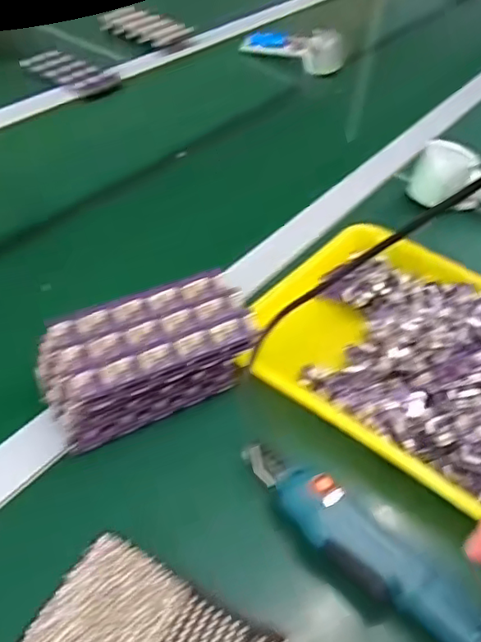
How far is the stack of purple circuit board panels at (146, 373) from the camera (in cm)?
47.6
